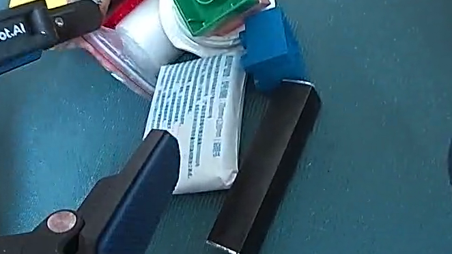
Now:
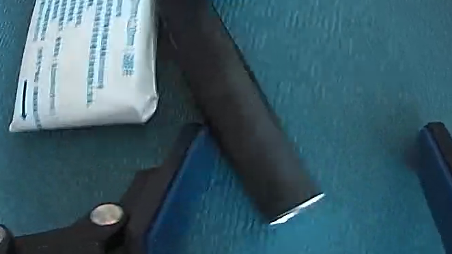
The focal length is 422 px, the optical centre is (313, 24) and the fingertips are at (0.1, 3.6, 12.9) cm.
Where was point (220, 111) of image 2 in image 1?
[287, 176]
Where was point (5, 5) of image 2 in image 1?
[126, 113]
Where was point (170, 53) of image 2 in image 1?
[250, 142]
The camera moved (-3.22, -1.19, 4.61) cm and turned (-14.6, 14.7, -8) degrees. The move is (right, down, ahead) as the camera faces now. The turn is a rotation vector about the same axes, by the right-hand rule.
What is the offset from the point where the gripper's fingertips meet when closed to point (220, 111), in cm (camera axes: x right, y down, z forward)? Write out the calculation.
Same point in image 1: (287, 176)
Lens distortion: too large to triangulate
Estimated depth: about 11.8 cm
Right of the camera = (x - centre x) * depth / focal length = (220 - 313) * 11.8 / 422 = -2.6 cm
Down from the camera = (y - centre y) * depth / focal length = (111 - 24) * 11.8 / 422 = 2.4 cm
Offset = (right, down, depth) - fingertips = (-2.6, 2.4, 11.8) - (0.1, 3.6, 12.9) = (-2.7, -1.2, -1.1) cm
Between the fingers? maybe
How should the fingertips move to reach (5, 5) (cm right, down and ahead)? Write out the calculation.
Same point in image 1: (126, 113)
Lens distortion: too large to triangulate
Estimated depth: about 14.8 cm
Right of the camera: about -13.5 cm
Down from the camera: about -0.8 cm
Offset = (right, down, depth) - fingertips = (-13.5, -0.8, 14.8) - (0.1, 3.6, 12.9) = (-13.6, -4.4, 1.9) cm
Between the fingers? no
